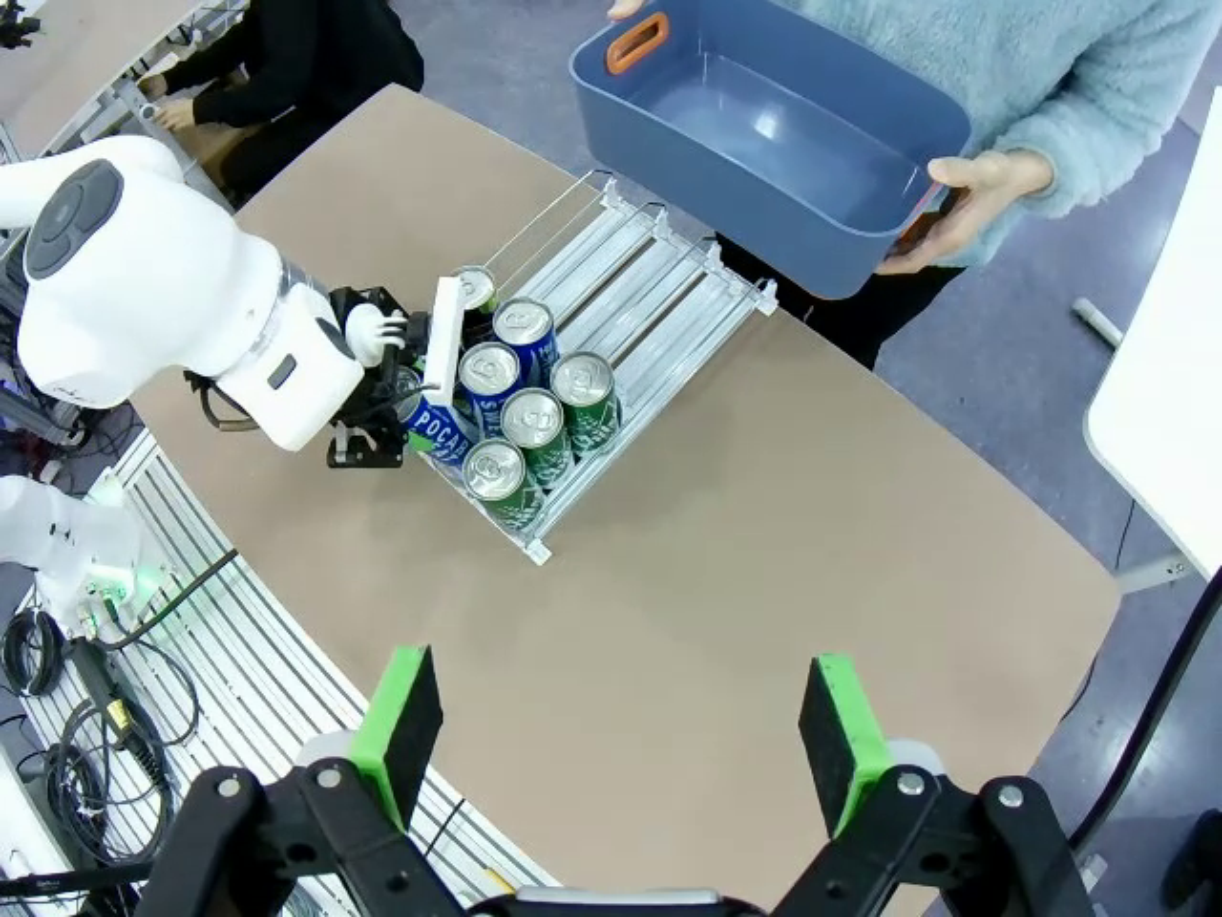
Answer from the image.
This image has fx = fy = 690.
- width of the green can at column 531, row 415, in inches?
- Probably around 1.8 inches.
